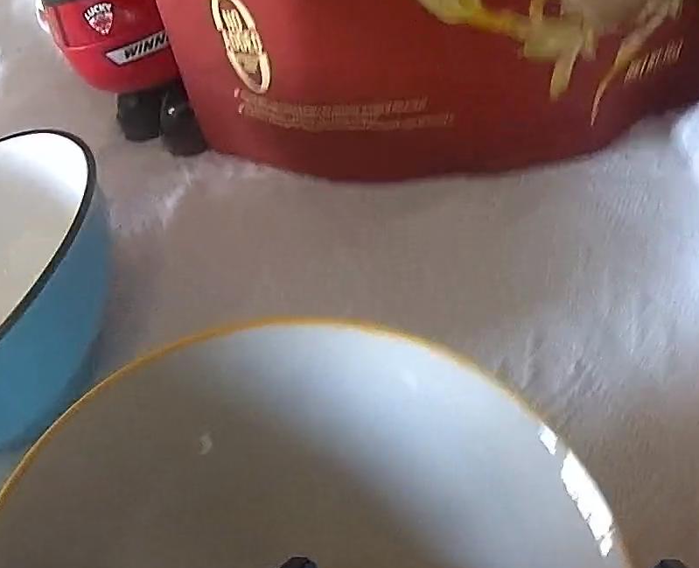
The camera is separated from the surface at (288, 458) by 157 millimeters.
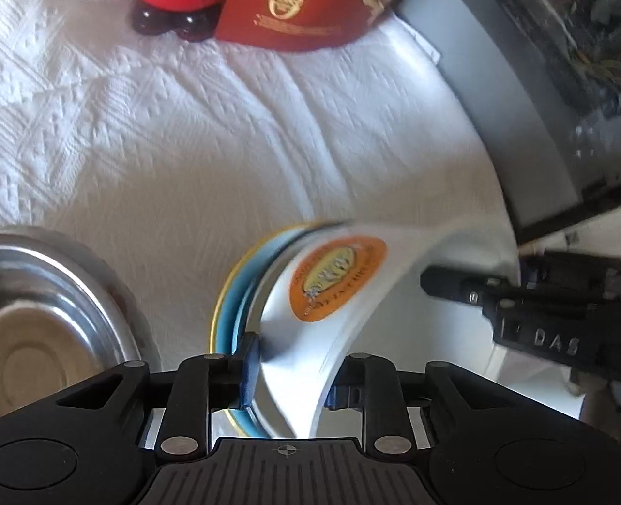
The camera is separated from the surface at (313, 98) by 332 millimeters.
